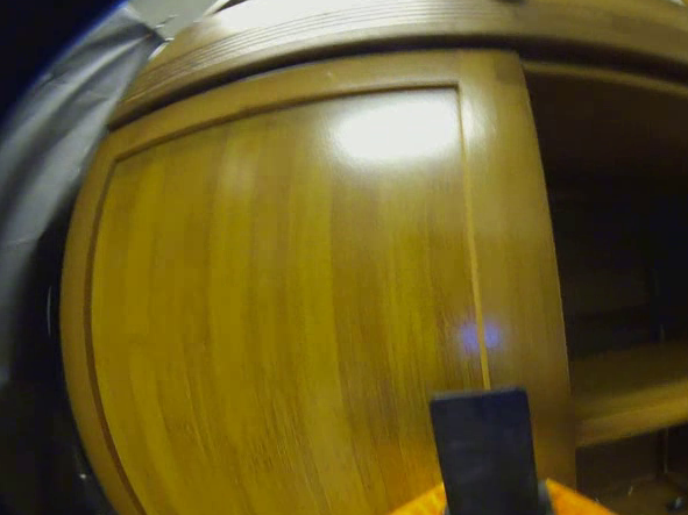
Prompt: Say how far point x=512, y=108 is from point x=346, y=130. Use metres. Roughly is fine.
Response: 0.08 m

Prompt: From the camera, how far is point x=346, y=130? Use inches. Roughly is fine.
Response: 7 in

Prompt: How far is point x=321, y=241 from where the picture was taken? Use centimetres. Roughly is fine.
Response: 16 cm

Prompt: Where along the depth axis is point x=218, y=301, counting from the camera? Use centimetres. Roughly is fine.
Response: 16 cm

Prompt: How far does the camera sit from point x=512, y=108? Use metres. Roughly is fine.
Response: 0.15 m

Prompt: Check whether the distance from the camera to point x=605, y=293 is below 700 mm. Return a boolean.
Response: True

